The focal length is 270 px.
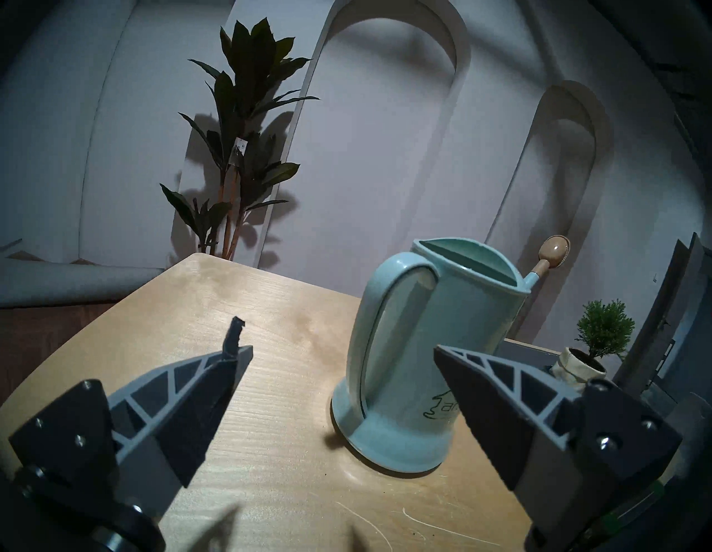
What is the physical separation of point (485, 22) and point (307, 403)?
6.478 ft

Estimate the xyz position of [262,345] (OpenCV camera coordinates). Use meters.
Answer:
(-0.120, 0.097, 0.363)

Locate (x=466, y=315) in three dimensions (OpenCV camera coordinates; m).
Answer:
(0.089, 0.032, 0.203)

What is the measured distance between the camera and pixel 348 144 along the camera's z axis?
1.557m

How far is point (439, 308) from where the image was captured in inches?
8.26

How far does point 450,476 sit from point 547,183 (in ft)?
7.009

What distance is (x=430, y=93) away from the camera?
149.3 centimetres

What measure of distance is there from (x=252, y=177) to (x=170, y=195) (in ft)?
1.274

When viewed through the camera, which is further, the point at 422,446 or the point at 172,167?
the point at 172,167

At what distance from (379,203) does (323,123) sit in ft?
1.883

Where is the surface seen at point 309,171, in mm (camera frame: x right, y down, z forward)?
(-237, -611, 1587)

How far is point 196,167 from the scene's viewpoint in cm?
134.4

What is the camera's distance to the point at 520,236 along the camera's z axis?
6.035 ft

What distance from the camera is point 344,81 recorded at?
1440 mm

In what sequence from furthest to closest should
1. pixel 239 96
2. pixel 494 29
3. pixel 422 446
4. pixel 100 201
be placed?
pixel 100 201, pixel 494 29, pixel 239 96, pixel 422 446

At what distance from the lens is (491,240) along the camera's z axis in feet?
5.992

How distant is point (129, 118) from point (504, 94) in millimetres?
2190

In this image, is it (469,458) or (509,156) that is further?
(509,156)

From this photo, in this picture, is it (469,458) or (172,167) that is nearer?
(469,458)

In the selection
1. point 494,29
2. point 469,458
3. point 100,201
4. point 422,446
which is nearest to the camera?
point 422,446

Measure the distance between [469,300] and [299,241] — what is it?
5.211ft

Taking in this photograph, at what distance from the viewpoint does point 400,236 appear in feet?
5.487

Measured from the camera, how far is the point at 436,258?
0.697ft
